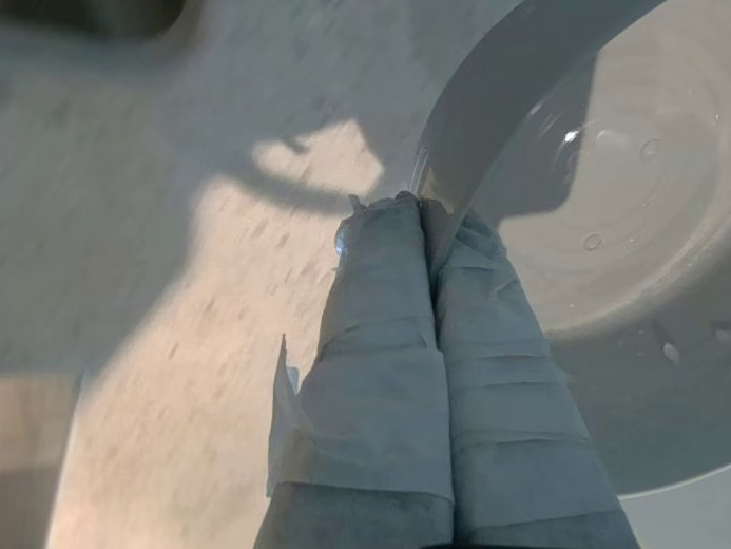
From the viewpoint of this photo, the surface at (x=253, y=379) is 246 millimetres away.
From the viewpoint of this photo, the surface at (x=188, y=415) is 241 millimetres away.
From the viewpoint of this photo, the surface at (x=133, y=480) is 250 millimetres away.
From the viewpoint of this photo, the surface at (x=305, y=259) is 224 millimetres away.
